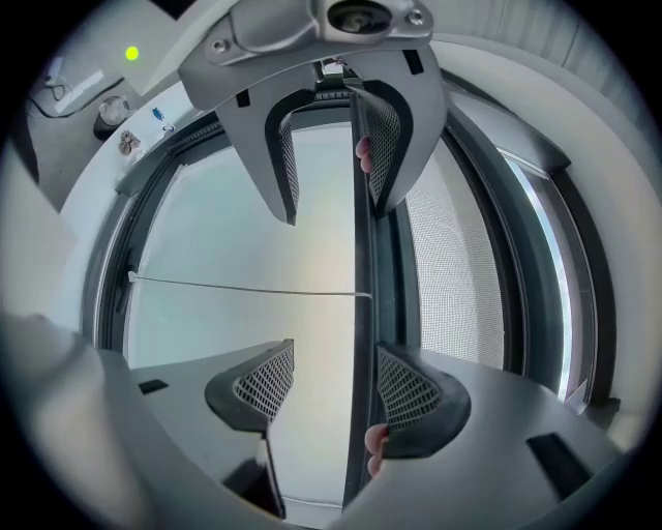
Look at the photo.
What distance separates point (411, 178) from point (342, 248)? (in mm) Return JSON.
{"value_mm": 137}
Guess how far point (411, 178) is from the lens. (in mm) Return JSON.
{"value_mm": 85}
Figure out whether point (221, 213) or point (309, 265) is nearer the camera. Return JSON.
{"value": "point (309, 265)"}
distance from camera to point (342, 248)? (in mm) Return JSON.
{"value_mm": 213}
